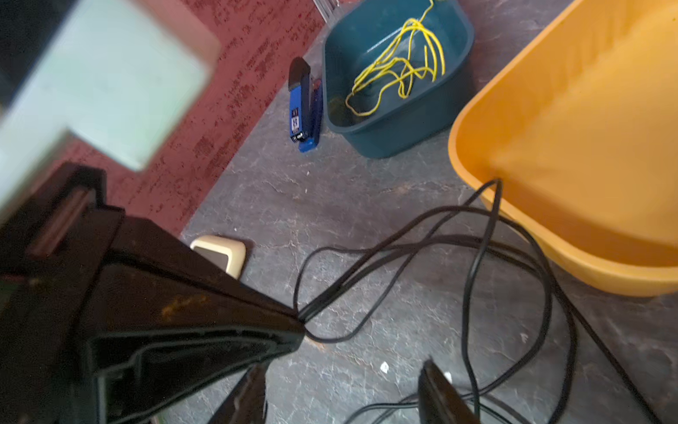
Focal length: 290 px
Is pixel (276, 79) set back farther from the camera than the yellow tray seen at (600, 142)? Yes
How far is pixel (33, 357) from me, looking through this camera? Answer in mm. 66mm
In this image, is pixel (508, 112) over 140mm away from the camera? Yes
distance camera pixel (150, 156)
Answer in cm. 5.9cm
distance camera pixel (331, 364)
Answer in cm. 26.3cm
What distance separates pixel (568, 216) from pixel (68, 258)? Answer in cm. 27.7cm
